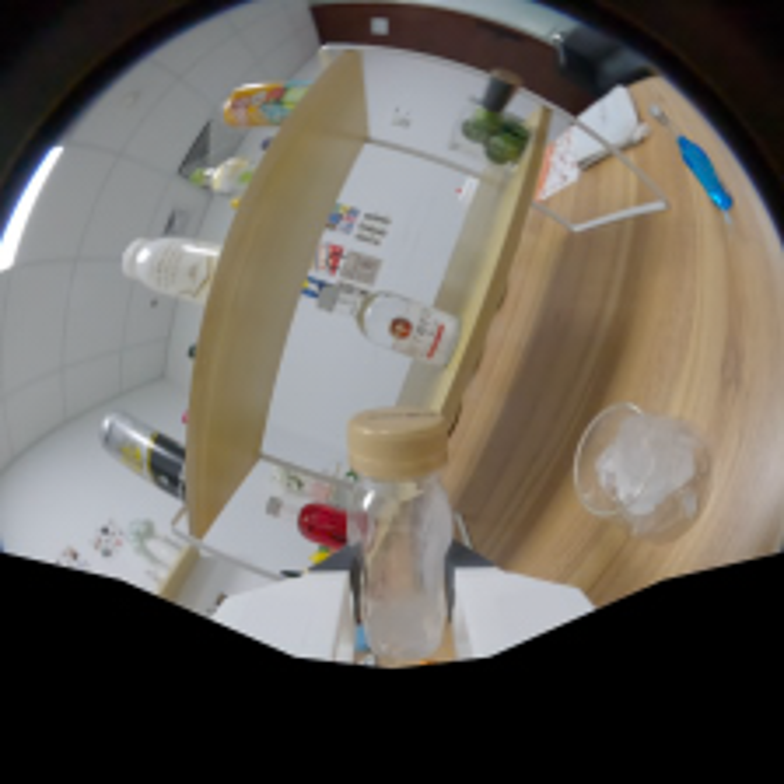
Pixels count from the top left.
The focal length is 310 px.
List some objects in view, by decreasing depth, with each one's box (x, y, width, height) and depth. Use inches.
black and silver can: [102, 413, 84, 87], 8.7 in
white bottle with red label: [318, 284, 144, 84], 7.6 in
white plastic bottle: [122, 238, 98, 66], 7.0 in
white plastic bottle: [189, 158, 67, 38], 6.6 in

